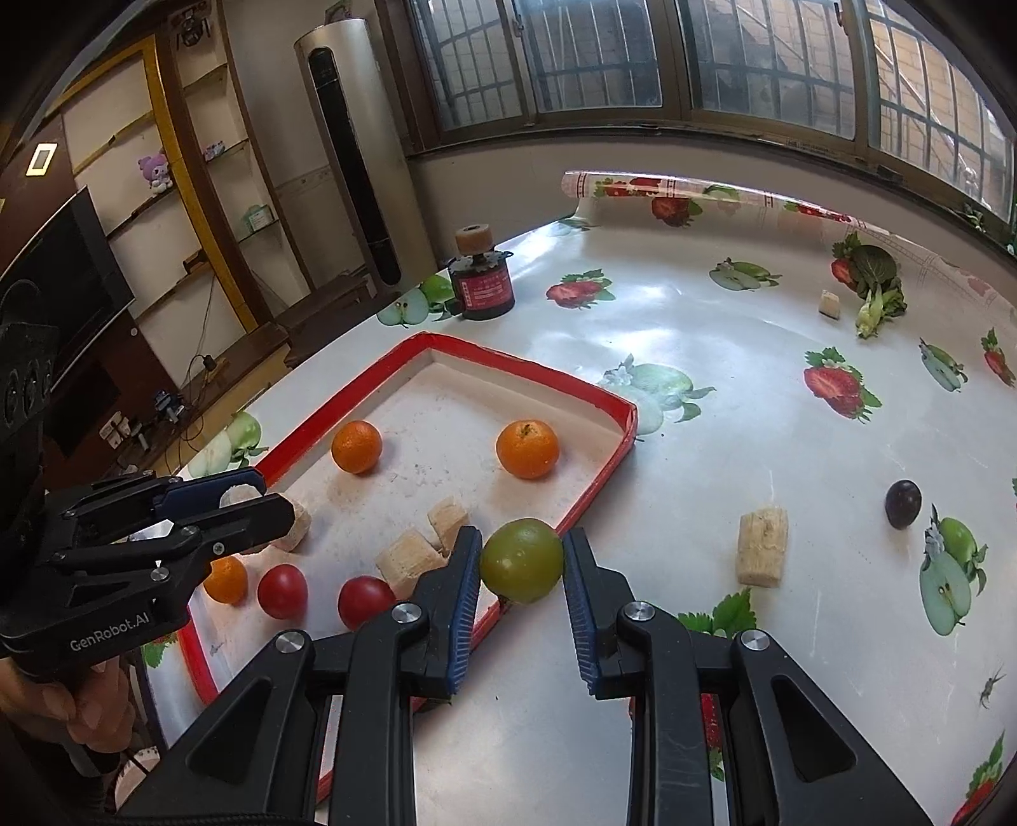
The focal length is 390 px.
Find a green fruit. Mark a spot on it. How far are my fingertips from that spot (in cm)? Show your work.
Where the fingertips would meet: at (521, 545), depth ≈ 12.9 cm
Green fruit: at (522, 560), depth ≈ 11.0 cm
Forward = object depth - fingertip depth = 11.0 - 12.9 = -1.9 cm
Right of the fingertips ≈ 0.0 cm
Down from the fingertips ≈ -0.1 cm
Distance = √(forward² + right² + down²) = √((-1.9)² + 0.0² + (-0.1)²) = 1.9 cm
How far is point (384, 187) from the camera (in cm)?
149.4
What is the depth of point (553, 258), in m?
0.455
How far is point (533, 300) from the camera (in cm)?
38.5
